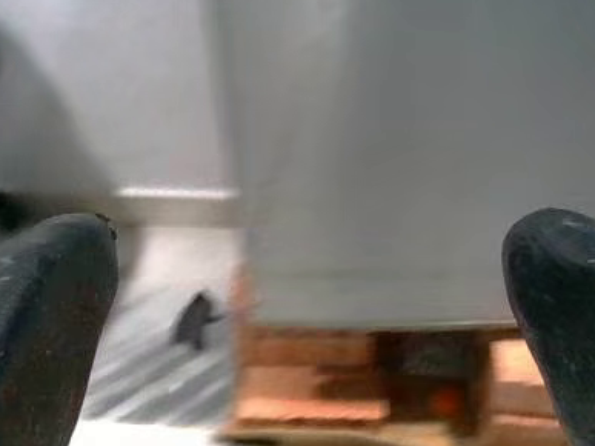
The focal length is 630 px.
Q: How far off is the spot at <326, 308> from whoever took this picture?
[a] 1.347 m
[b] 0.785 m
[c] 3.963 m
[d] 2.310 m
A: b
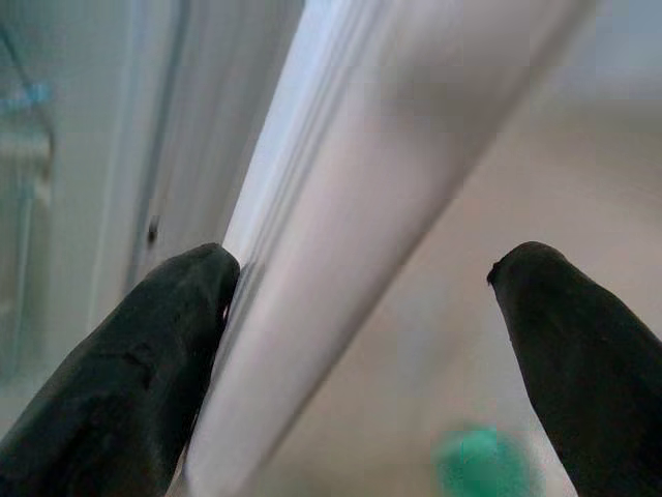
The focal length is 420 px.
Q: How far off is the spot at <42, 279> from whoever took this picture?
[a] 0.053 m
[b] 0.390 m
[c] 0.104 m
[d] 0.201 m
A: d
